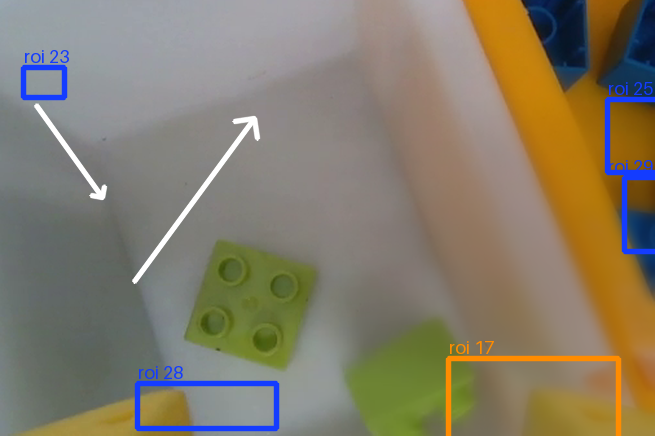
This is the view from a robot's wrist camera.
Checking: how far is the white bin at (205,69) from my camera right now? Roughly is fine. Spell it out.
sixteen centimetres
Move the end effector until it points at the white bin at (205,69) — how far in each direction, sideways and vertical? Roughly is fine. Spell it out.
left by five centimetres / up by five centimetres
